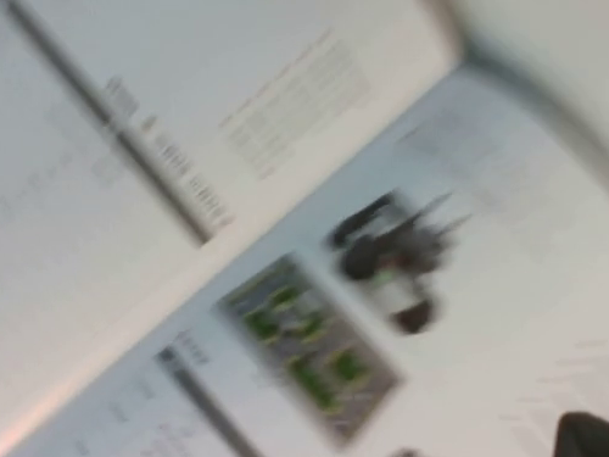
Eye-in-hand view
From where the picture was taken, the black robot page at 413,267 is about 0.288 m away.
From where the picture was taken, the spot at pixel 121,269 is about 0.298 m away.
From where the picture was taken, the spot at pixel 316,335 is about 0.285 m away.
